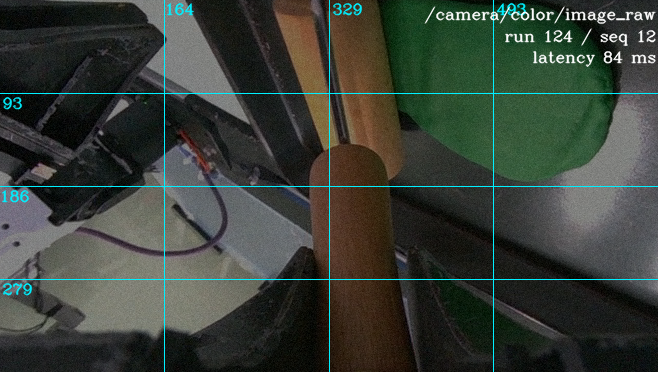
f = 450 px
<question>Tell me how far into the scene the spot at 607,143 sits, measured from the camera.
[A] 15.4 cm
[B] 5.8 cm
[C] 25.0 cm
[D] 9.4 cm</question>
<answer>[A] 15.4 cm</answer>
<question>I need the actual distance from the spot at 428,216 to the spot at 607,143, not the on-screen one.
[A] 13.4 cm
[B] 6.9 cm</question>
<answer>[A] 13.4 cm</answer>
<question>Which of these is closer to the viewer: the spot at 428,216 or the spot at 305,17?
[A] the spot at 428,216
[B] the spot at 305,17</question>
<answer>[B] the spot at 305,17</answer>
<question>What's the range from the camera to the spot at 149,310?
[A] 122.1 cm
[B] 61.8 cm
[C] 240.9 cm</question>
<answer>[C] 240.9 cm</answer>
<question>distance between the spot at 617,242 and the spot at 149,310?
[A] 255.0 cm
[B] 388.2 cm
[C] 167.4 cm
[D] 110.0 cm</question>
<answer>[A] 255.0 cm</answer>
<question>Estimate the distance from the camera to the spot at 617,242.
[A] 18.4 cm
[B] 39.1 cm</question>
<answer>[A] 18.4 cm</answer>
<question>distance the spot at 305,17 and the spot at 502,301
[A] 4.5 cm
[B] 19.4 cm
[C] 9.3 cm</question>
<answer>[B] 19.4 cm</answer>
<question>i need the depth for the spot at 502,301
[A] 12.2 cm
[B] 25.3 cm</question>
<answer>[B] 25.3 cm</answer>
